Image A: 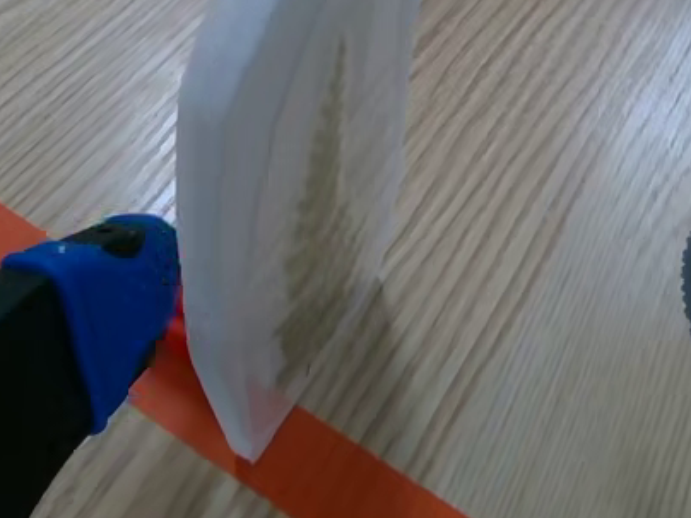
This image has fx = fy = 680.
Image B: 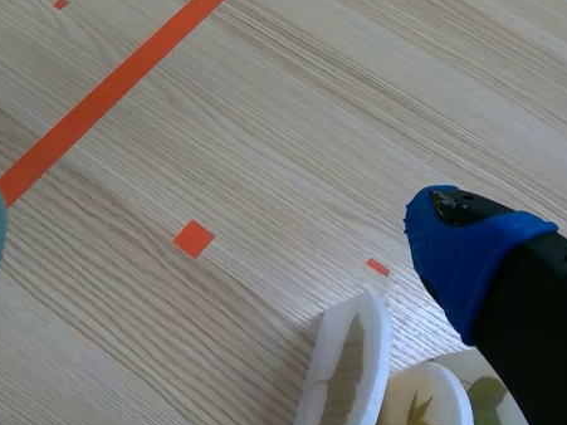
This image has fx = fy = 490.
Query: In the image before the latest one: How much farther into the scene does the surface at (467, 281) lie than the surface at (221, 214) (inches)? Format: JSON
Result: {"answer_in": 3.8}
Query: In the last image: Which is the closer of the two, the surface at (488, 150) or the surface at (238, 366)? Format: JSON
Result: {"answer": "surface at (238, 366)"}
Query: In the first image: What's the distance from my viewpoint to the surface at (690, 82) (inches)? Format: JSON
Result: {"answer_in": 8.4}
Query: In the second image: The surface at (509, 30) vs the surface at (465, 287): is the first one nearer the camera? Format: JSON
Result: {"answer": false}
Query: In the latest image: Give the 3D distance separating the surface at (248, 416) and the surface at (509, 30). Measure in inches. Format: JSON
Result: {"answer_in": 15.4}
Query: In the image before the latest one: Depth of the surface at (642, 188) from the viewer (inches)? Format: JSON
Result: {"answer_in": 7.6}
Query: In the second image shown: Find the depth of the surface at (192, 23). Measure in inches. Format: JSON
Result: {"answer_in": 15.1}
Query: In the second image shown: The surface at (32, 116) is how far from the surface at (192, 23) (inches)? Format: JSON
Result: {"answer_in": 5.7}
